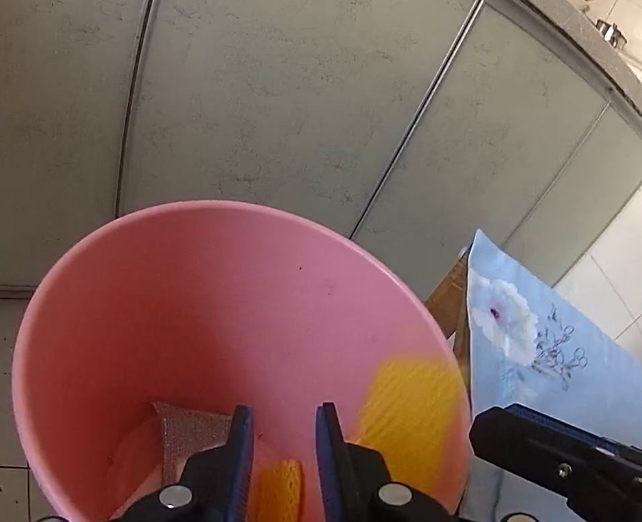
Along the viewing axis, the surface at 369,200 lies beyond the surface at 546,321 by three hundred sixty-eight millimetres.
Seen from the camera, of the surface at 54,240 and the surface at 382,292 the further one is the surface at 54,240.
From the lens, the surface at 337,395 is about two hundred ninety-three millimetres away.
In this photo, of the surface at 608,459 and the surface at 327,75, the one closer to the camera is the surface at 608,459.
The Euclidean distance from the surface at 382,292 to the surface at 54,240 measures five hundred twenty-nine millimetres.
The surface at 546,321 and the surface at 337,395 are one hundred ninety-two millimetres apart.
The vector from the surface at 327,75 to the surface at 608,459 has a length of five hundred eighteen millimetres.
